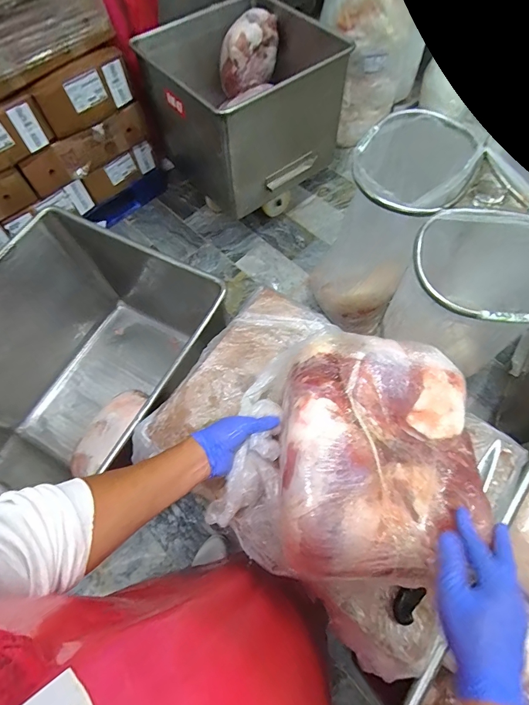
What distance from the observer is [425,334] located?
849mm

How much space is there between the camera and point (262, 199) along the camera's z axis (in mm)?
1548

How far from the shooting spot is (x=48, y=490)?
0.38 metres

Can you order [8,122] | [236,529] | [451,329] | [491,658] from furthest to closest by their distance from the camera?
[8,122]
[451,329]
[236,529]
[491,658]

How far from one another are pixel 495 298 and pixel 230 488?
34.92 inches

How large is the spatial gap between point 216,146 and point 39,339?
119.5 cm

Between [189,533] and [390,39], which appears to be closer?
[189,533]

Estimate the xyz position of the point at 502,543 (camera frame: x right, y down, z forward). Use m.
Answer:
(0.275, 0.222, 0.426)

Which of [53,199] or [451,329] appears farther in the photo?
[53,199]

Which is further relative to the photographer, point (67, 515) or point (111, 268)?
point (111, 268)

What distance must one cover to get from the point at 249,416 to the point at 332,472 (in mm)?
182

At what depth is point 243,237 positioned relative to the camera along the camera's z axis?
1.75 meters

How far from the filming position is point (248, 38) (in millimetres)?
1340

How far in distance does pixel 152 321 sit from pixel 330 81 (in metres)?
1.06

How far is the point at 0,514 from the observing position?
33.7 centimetres

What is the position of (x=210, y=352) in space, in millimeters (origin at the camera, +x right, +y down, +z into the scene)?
(-110, 1, 748)

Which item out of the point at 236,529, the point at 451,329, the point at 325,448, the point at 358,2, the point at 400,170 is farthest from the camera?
the point at 358,2

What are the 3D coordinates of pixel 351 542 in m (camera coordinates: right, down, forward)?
(0.102, 0.224, 0.433)

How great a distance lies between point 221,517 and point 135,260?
1.05 m

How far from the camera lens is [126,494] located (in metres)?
0.42

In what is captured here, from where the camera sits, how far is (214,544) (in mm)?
1240

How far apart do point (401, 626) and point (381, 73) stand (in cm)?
193.0

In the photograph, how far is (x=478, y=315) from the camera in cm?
74.6
